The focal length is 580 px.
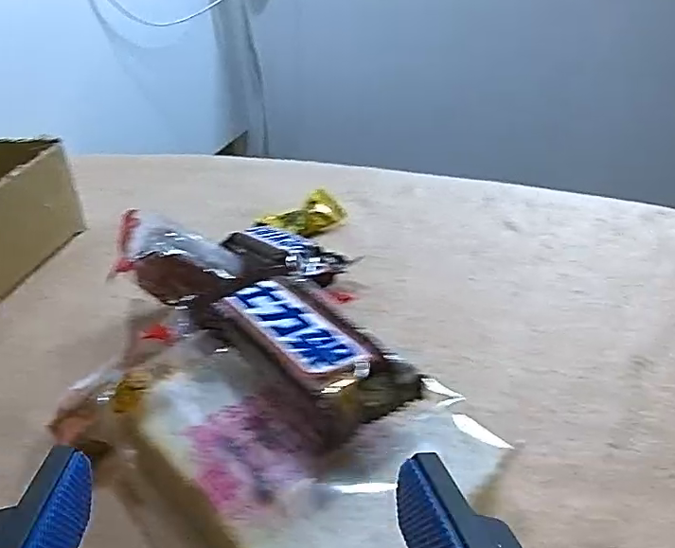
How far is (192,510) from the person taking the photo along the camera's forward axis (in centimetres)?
15.2

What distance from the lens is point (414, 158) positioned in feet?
2.705

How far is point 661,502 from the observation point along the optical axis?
0.170 m

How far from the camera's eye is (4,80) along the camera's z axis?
456mm

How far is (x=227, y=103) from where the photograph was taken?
33.04 inches

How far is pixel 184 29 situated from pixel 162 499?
68.5 centimetres

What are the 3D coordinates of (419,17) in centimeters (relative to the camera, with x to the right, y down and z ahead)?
(11.8, -33.8, 71.9)

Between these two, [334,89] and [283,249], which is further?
[334,89]

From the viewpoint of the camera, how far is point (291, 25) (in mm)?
783

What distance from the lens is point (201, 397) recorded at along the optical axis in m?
0.172

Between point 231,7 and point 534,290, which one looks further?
point 231,7

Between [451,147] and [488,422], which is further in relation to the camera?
[451,147]

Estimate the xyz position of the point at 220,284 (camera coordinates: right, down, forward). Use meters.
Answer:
(-0.052, 0.004, 0.254)

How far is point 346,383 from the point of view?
0.493 ft

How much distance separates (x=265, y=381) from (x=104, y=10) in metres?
0.557

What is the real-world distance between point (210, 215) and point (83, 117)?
0.308m

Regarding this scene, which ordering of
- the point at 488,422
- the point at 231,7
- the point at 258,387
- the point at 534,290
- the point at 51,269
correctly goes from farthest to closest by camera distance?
the point at 231,7
the point at 51,269
the point at 534,290
the point at 488,422
the point at 258,387

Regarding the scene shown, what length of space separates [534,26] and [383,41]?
0.205m

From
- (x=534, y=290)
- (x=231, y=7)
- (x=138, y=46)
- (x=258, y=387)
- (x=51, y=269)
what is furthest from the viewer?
(x=231, y=7)

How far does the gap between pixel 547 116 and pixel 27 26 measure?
2.051ft

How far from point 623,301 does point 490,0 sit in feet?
1.793

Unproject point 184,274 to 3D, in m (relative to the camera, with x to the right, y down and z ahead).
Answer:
(-0.067, 0.000, 0.250)

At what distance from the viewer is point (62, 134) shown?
0.540 metres
